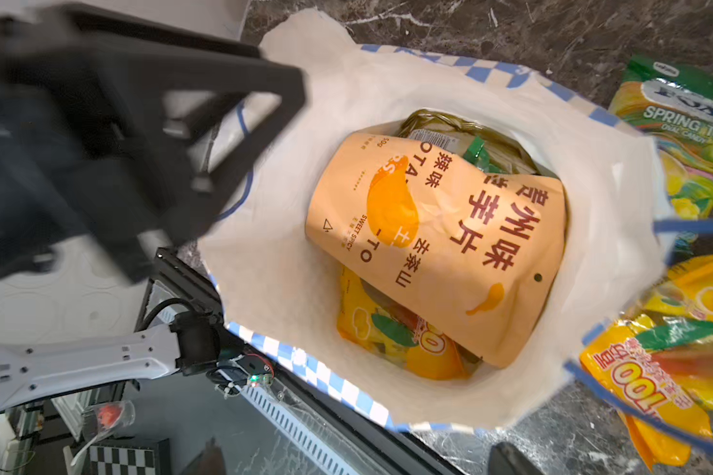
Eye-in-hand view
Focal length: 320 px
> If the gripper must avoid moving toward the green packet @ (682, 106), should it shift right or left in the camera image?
left
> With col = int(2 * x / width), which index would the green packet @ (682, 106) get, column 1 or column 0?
column 1
